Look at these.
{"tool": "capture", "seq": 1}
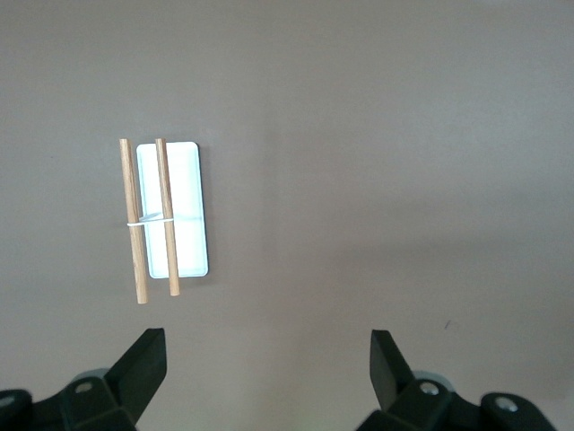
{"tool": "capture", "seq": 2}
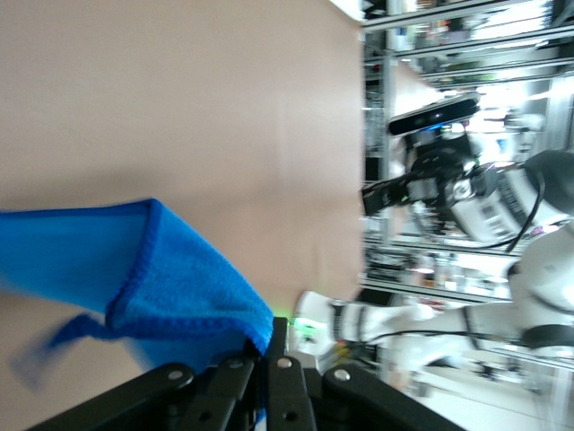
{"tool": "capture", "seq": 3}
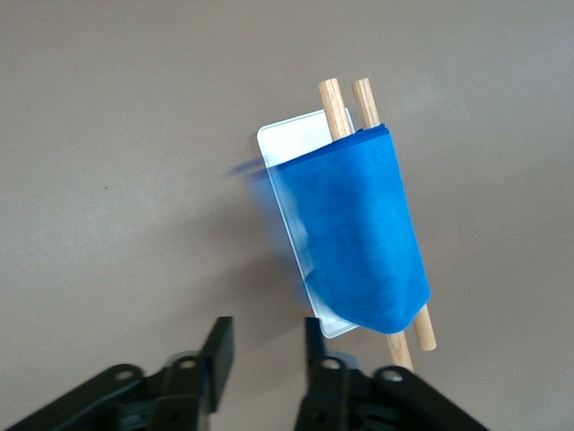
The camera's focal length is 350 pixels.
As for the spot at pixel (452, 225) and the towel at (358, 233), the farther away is the spot at pixel (452, 225).
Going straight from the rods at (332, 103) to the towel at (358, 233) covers 9.6 centimeters.
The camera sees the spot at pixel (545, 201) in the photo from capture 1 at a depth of 63.6 centimeters.
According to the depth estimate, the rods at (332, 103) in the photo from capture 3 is 24.6 centimeters from the camera.
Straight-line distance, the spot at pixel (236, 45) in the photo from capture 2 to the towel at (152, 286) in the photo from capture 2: 69.4 centimeters.
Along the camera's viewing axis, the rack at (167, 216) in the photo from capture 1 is 52.5 centimeters out.
